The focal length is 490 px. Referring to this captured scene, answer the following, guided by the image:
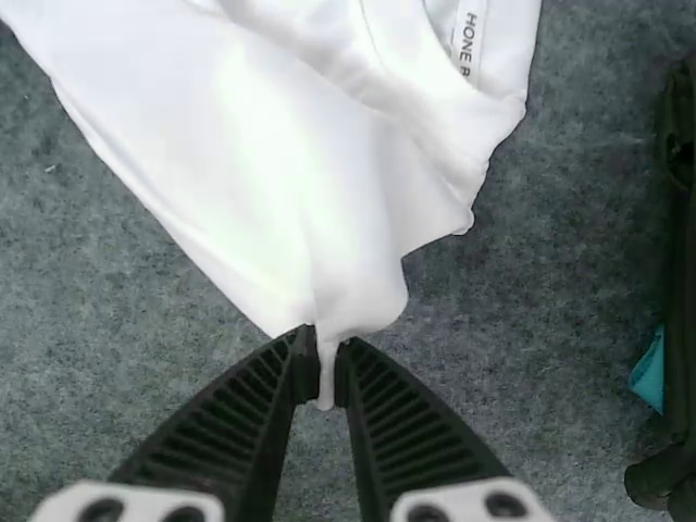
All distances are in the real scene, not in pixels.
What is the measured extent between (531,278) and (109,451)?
17.6 cm

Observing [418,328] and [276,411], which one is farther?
[418,328]

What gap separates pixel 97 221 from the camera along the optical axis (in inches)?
6.61

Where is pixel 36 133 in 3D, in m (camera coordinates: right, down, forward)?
(-0.104, -0.042, 0.159)

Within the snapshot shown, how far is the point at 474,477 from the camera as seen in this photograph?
0.082 meters

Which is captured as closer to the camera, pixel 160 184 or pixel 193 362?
pixel 160 184

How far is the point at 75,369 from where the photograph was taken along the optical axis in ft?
0.595

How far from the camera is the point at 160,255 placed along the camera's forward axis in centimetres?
17.3

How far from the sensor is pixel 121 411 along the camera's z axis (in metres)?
0.187

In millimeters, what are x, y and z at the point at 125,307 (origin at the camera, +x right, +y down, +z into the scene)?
(-84, 16, 177)

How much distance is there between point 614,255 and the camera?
187mm

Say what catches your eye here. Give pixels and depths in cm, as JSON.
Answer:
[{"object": "white shirt", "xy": [283, 186], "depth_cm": 14.4}]

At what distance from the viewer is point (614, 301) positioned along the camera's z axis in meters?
0.193

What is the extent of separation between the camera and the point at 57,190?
0.539 ft

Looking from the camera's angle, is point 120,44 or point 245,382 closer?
point 245,382

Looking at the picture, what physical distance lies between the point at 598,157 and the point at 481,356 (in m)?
0.085

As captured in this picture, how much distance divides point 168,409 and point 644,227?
0.635ft

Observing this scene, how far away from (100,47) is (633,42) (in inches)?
6.69
